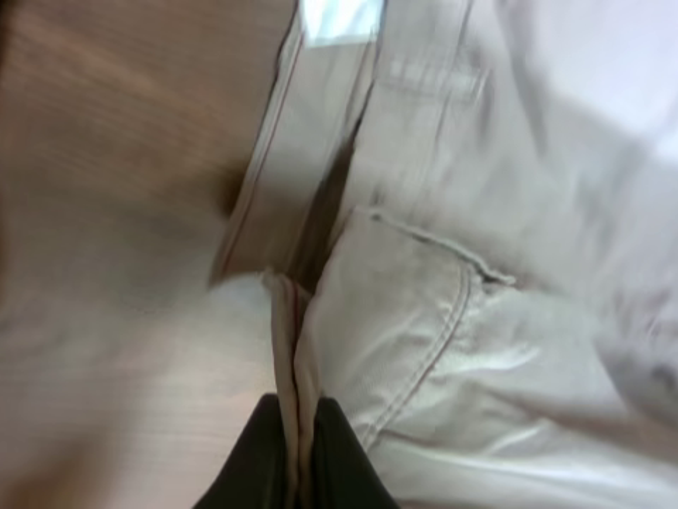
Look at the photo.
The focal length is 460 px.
Seen from the camera, the surface at (x=105, y=359) lies at a depth of 268 mm.
The distance between the lens and the surface at (x=329, y=136) is 243 mm.
The straight-line distance between the surface at (x=105, y=359) and the surface at (x=329, y=136) is 189 mm.
From the lens, the surface at (x=519, y=311) is about 272 mm away.
The camera is separated from the surface at (x=609, y=373) by 283 mm.
